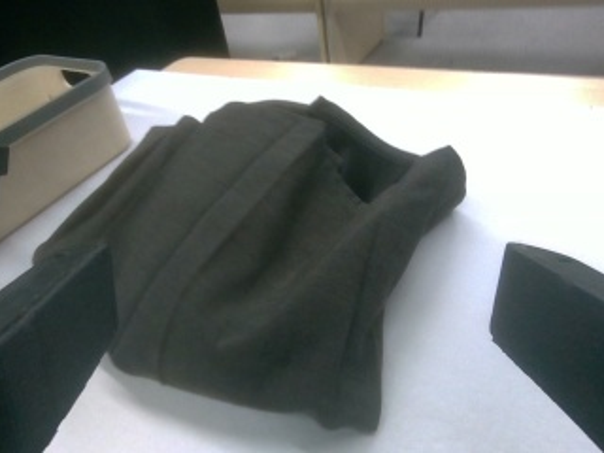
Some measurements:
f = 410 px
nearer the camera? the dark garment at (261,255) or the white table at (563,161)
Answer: The dark garment
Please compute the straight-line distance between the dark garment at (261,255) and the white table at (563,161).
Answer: 258 millimeters
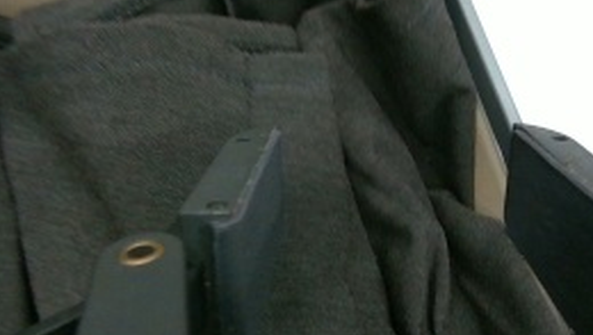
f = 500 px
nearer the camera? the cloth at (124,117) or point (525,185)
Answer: Point (525,185)
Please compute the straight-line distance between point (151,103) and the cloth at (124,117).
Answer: 9 millimeters
